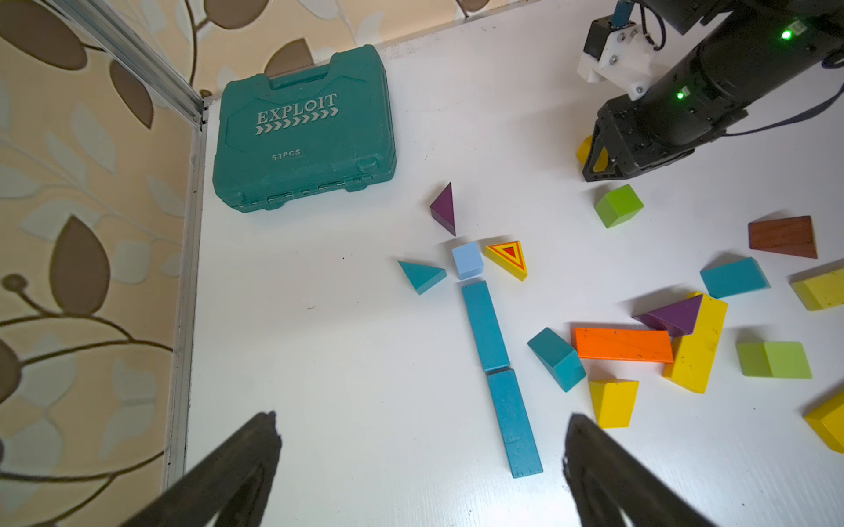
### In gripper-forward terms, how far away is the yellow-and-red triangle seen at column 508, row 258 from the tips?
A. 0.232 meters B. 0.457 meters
A. 0.232 meters

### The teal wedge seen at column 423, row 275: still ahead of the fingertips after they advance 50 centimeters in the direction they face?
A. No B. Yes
A. No

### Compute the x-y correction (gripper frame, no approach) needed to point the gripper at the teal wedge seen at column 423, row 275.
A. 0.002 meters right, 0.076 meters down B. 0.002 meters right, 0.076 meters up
A. 0.002 meters right, 0.076 meters down

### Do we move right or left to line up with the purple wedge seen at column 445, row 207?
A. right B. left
A. right

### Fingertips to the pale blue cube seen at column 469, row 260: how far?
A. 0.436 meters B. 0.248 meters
B. 0.248 meters

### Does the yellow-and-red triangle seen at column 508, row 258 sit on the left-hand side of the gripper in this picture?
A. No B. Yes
A. No

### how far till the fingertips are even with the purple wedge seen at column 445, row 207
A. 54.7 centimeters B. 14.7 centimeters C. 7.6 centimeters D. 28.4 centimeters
D. 28.4 centimeters

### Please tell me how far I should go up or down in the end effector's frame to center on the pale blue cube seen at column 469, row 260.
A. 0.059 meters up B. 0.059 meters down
B. 0.059 meters down

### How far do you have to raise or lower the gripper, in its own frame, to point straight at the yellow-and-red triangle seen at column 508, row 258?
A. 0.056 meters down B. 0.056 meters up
A. 0.056 meters down

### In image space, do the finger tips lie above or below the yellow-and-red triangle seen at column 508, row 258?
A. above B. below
B. below

